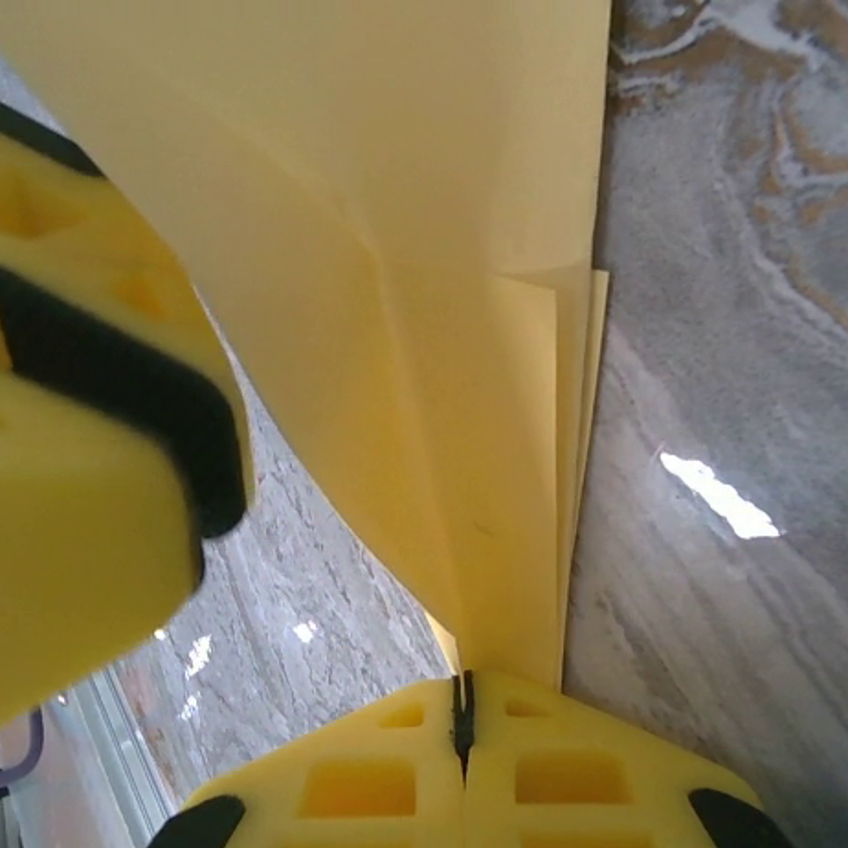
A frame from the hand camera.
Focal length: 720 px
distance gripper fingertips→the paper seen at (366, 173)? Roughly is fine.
It measures 3 inches.

